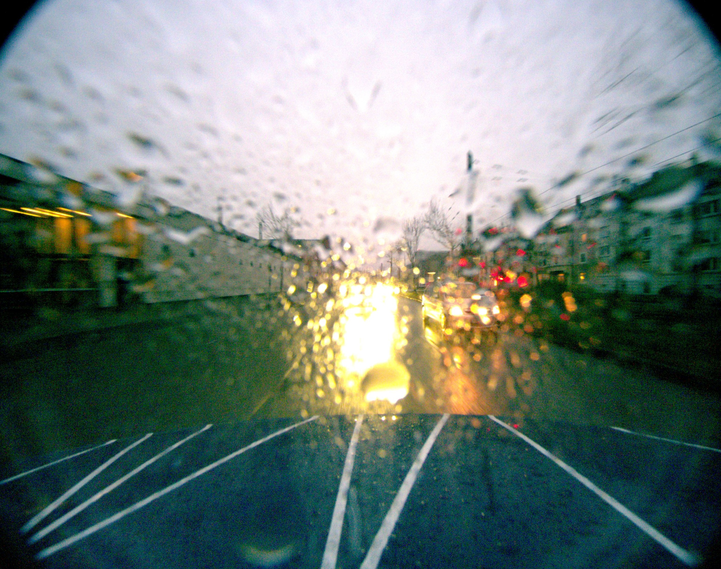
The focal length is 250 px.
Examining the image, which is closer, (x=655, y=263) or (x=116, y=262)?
(x=116, y=262)

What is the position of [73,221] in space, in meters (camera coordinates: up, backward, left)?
(3.03, -11.54, 13.17)

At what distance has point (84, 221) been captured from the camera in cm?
1416

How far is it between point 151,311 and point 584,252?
2296 inches

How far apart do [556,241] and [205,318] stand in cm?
5912

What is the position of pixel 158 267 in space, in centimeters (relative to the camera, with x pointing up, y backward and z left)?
(117, -1504, 1209)

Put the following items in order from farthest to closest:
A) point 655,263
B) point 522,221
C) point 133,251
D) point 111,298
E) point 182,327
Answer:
point 655,263, point 522,221, point 133,251, point 111,298, point 182,327

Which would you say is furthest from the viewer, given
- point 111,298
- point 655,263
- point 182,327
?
point 655,263

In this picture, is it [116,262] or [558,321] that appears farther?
[116,262]

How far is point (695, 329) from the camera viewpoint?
799 centimetres

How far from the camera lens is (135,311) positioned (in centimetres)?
1241

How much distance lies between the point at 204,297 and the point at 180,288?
263 cm

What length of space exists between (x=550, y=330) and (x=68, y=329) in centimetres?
1515

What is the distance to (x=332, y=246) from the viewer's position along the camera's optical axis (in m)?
42.3

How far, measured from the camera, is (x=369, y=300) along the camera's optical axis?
1625cm

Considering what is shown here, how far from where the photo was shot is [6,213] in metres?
12.9

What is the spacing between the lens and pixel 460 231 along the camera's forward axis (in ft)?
58.2

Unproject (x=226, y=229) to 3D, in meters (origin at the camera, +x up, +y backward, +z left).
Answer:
(5.31, -23.24, 12.41)

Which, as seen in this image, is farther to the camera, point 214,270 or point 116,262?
point 214,270

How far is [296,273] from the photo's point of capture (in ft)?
149

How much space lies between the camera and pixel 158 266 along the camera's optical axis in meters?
15.1

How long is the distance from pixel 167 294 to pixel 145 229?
13.1ft

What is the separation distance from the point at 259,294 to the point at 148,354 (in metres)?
24.8
